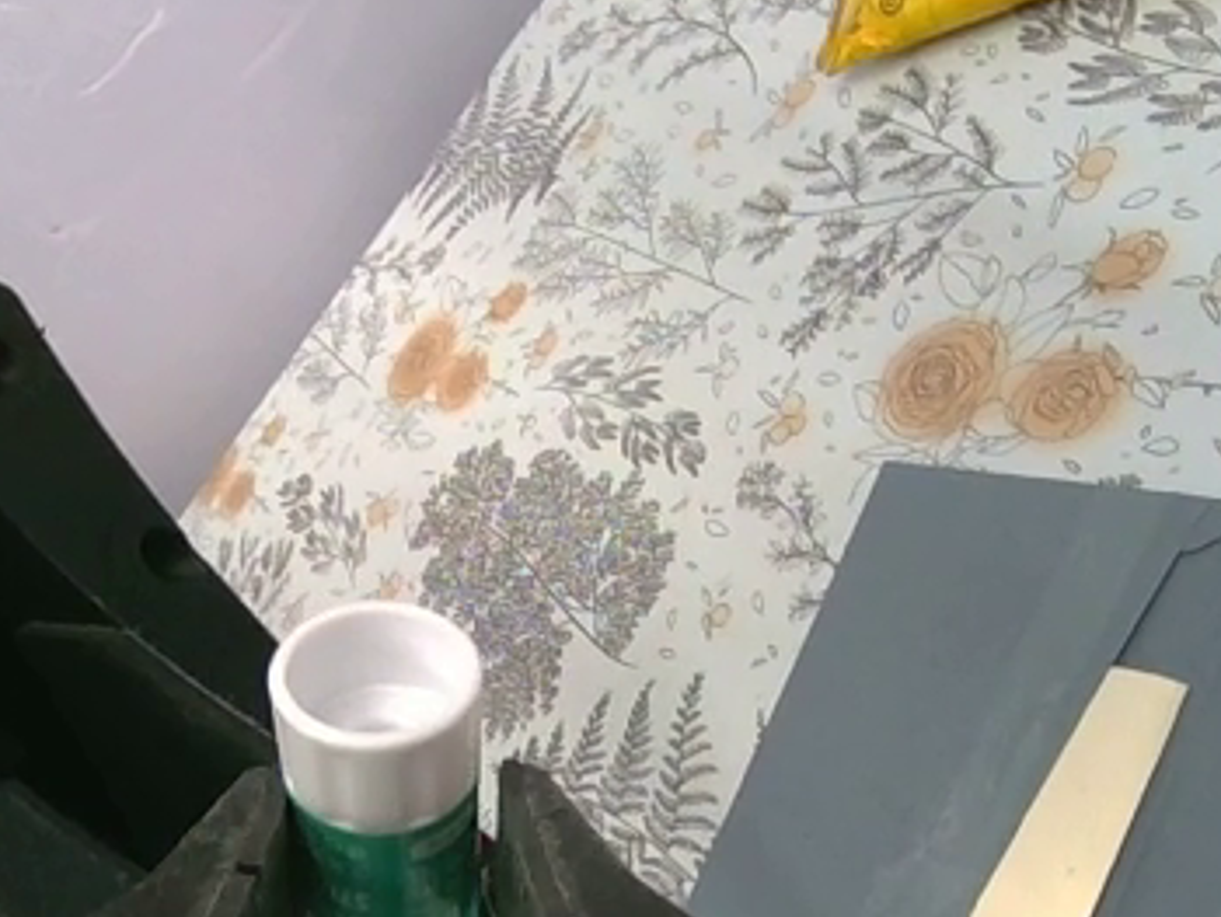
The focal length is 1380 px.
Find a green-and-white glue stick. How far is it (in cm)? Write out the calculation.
Position in the image: (375, 688)
Edges: (305, 836), (476, 836)
Span in the image = 476 - 305 = 171 px
Actual span ≈ 1.7 cm
Distance = focal length * actual span / span in the image = 1380 * 1.7 / 171 = 13.7 cm
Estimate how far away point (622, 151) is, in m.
0.568
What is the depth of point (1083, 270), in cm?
36.9
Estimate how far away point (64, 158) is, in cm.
68.8
